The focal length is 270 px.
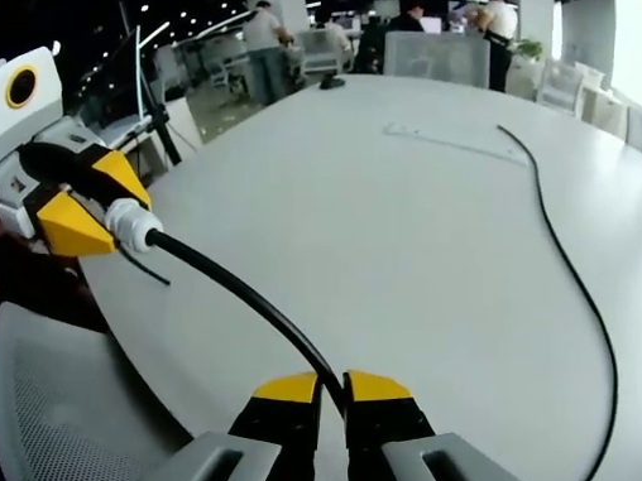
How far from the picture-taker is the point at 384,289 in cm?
25.5

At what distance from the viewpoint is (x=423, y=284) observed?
0.251 metres

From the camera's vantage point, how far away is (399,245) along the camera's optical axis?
0.960 feet

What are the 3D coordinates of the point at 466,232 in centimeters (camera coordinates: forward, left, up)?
(28.9, -17.6, 1.0)

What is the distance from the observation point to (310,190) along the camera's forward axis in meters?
0.399

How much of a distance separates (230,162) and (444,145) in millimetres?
433

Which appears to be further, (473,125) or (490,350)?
(473,125)

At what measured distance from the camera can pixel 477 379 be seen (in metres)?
0.173

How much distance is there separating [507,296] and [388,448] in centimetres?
24.2

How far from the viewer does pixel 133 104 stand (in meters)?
0.458

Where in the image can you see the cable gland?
[132,226]

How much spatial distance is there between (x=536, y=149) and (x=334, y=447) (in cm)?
63.5

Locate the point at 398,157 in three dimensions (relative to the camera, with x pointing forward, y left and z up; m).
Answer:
(0.433, -0.134, 0.144)

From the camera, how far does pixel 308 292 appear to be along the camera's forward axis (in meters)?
0.269

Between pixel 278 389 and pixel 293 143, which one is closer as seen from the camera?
pixel 278 389

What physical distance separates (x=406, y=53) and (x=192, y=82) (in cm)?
535.1

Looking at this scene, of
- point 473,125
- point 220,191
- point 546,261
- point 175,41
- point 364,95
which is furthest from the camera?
point 175,41

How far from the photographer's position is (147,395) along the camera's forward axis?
0.212 metres
